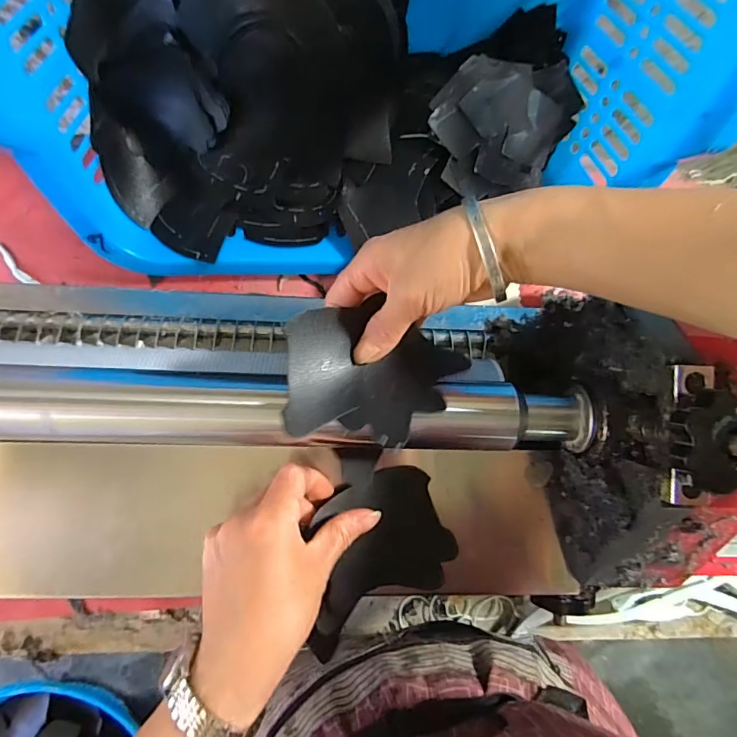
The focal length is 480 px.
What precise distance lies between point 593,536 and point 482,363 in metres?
0.132

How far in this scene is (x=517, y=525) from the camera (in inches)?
18.49

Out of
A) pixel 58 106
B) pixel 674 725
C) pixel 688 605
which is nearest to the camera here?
pixel 58 106

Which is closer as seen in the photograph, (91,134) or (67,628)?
(91,134)

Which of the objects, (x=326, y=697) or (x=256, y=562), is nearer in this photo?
(x=256, y=562)

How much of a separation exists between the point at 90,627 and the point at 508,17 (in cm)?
72.9

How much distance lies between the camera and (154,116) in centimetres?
42.2

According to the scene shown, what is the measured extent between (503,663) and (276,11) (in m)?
0.523

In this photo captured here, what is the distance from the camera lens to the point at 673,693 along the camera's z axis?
1.273m

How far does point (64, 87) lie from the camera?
0.374 metres

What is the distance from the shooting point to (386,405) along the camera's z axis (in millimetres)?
274

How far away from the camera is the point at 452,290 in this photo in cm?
24.7

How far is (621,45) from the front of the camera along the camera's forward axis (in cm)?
42.5

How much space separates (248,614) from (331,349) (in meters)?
0.145

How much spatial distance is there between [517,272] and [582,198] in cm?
4.5

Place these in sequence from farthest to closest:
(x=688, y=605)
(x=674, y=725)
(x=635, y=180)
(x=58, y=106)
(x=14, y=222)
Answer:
1. (x=674, y=725)
2. (x=688, y=605)
3. (x=14, y=222)
4. (x=635, y=180)
5. (x=58, y=106)

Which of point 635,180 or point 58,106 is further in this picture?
point 635,180

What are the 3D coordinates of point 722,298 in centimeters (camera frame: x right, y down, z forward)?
(15.7, -3.1, 21.3)

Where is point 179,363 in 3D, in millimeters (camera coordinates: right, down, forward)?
(-127, -4, 324)

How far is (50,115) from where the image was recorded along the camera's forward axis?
362 mm

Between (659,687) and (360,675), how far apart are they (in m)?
1.339

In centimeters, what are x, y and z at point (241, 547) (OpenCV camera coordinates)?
(-6.7, 9.5, 25.3)

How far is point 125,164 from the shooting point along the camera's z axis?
16.91 inches
